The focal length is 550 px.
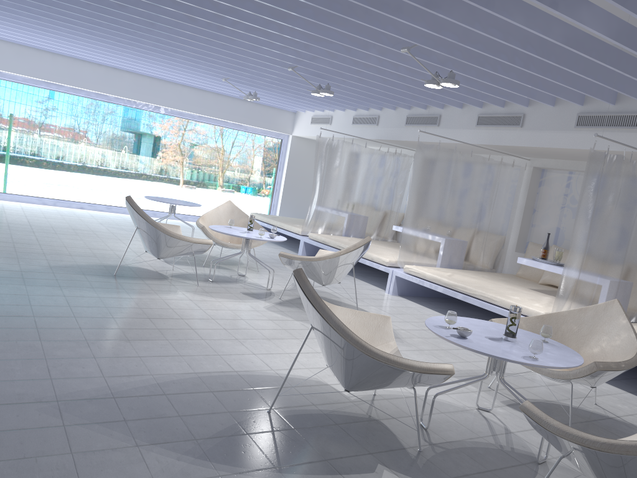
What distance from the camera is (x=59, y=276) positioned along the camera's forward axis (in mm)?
4775

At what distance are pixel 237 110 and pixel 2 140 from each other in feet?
14.2

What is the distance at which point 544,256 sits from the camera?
238 inches

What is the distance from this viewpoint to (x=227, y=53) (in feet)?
21.7

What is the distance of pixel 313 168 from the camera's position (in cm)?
1159

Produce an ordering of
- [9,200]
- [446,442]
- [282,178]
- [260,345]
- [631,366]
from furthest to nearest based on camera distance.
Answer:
[282,178] → [9,200] → [260,345] → [631,366] → [446,442]

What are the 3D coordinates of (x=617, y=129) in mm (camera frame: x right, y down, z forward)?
(2985, -1090, 5508)

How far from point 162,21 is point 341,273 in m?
3.08

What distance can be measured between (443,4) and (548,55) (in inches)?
46.1

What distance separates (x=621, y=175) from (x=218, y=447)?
4184mm

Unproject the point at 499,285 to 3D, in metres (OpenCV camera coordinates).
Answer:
(2.01, 0.51, 6.13)

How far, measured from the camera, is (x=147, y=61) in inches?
321

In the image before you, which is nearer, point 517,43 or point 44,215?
point 517,43

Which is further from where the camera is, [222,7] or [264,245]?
[264,245]

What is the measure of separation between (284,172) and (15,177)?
200 inches

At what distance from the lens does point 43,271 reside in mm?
4854

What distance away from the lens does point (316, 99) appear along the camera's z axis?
8.94 metres

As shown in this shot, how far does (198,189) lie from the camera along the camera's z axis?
1223 cm

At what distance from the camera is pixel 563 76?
16.6ft

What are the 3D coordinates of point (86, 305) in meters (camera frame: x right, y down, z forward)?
(-1.71, 0.49, 4.07)

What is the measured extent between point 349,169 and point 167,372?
6.06m

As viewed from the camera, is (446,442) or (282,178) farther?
(282,178)

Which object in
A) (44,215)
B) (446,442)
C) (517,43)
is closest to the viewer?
(446,442)
